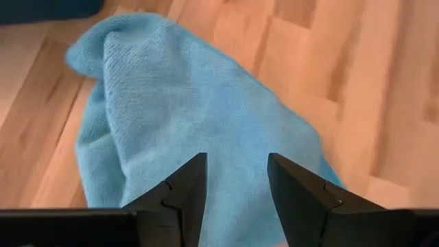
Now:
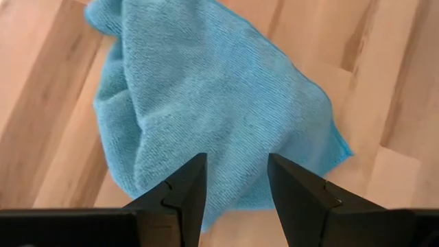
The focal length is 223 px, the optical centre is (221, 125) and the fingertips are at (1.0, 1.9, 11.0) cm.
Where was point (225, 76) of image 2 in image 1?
[212, 117]
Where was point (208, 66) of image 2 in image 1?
[195, 107]
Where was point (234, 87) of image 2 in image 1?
[221, 128]
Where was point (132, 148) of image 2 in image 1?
[117, 196]
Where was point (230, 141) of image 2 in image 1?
[219, 187]
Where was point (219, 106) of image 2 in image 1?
[207, 149]
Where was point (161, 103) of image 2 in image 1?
[146, 148]
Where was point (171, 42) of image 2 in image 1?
[154, 84]
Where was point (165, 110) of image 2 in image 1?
[151, 155]
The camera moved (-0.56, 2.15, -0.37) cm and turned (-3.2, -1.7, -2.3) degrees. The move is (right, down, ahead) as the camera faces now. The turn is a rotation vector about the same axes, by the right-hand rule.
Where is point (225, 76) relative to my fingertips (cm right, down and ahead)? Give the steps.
In image 1: (212, 117)
Lens distortion: small
With the camera's turn undone = (212, 117) rotated by (3.2, 1.7, 2.3) degrees = (219, 104)
Disparity in y = 104 - 76 = 28 px
Pixels from centre = 104 - 125 = -21 px
Depth = (focal length · move down - pixels from centre · move ahead) / disparity = (223 · 2.15 - (-21) · (-0.37)) / 28 = (479.45 - 7.77) / 28 = 471.68 / 28 = 16.8 cm
Right of the camera = (x - centre x) · depth / focal length = (225 - 221) · 16.8 / 223 = 0.3 cm
Down from the camera = (y - centre y) · depth / focal length = (76 - 125) · 16.8 / 223 = -3.7 cm
Offset = (right, down, depth) - fingertips = (0.3, -3.7, 16.8) - (1.0, 1.9, 11.0) = (-0.7, -5.6, 5.8) cm
If I closed now, would that point be between the fingertips? no
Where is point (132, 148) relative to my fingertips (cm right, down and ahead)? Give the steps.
In image 1: (117, 196)
Lens distortion: small
With the camera's turn undone = (117, 196) rotated by (3.2, 1.7, 2.3) degrees = (124, 178)
Disparity in y = 178 - 148 = 30 px
Pixels from centre = 178 - 125 = 53 px
Depth = (focal length · move down - pixels from centre · move ahead) / disparity = (223 · 2.15 - 53 · (-0.37)) / 30 = (479.45 - (-19.61)) / 30 = 499.06 / 30 = 16.6 cm
Right of the camera = (x - centre x) · depth / focal length = (132 - 221) · 16.6 / 223 = -6.6 cm
Down from the camera = (y - centre y) · depth / focal length = (148 - 125) · 16.6 / 223 = 1.7 cm
Offset = (right, down, depth) - fingertips = (-6.6, 1.7, 16.6) - (1.0, 1.9, 11.0) = (-7.6, -0.2, 5.6) cm
If I closed now, would that point be between the fingertips? no
